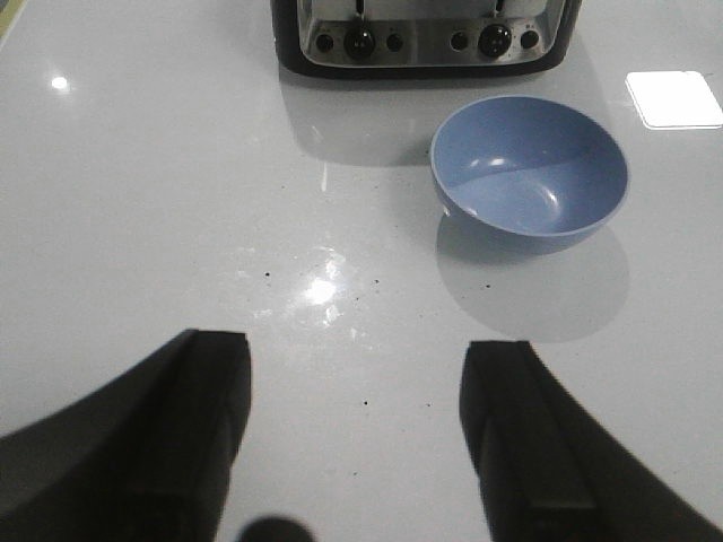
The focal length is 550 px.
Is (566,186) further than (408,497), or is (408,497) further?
(566,186)

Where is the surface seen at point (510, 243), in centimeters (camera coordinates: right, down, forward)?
(9.6, -0.2, 36.1)

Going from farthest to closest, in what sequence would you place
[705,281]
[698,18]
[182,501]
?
[698,18] > [705,281] > [182,501]

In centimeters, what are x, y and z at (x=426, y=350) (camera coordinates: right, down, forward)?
(4.2, 6.9, 36.2)

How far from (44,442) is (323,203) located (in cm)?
36.7

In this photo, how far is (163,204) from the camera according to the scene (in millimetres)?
436

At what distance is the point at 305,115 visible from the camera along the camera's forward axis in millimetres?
497

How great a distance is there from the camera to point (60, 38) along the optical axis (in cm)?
56.7

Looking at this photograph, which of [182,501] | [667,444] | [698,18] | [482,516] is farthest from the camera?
[698,18]

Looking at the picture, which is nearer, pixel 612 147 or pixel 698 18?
pixel 612 147

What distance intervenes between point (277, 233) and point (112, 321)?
12.8cm

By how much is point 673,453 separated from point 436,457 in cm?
13.7

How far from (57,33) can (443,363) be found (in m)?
0.516

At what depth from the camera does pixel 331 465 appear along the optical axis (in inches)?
12.59

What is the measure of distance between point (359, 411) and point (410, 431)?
0.107ft

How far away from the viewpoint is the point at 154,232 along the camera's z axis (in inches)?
16.54

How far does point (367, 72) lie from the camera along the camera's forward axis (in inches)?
19.60

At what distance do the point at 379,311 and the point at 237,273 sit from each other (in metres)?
0.105

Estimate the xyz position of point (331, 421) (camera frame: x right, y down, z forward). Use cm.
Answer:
(-1.9, 10.6, 33.4)

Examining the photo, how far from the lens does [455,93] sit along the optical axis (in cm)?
51.3

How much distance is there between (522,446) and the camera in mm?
82

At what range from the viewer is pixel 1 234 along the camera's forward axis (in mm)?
420

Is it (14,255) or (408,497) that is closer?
(408,497)
